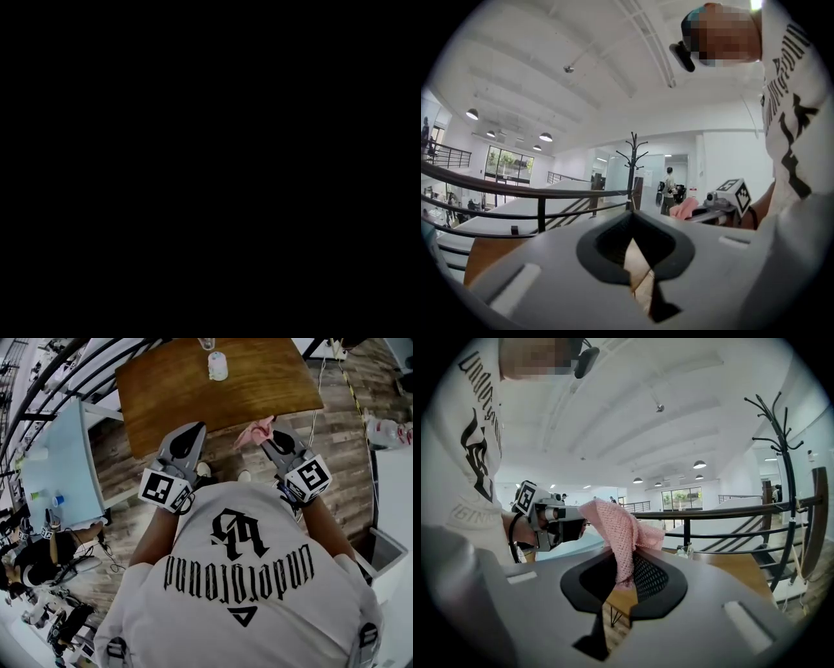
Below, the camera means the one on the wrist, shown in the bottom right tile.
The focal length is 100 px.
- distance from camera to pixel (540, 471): 3.59 meters
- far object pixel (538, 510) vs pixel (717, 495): pixel (717, 495)
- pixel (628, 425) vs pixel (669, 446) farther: pixel (669, 446)
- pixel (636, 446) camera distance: 3.99 meters
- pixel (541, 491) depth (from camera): 0.18 meters
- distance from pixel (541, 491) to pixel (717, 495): 7.95 meters
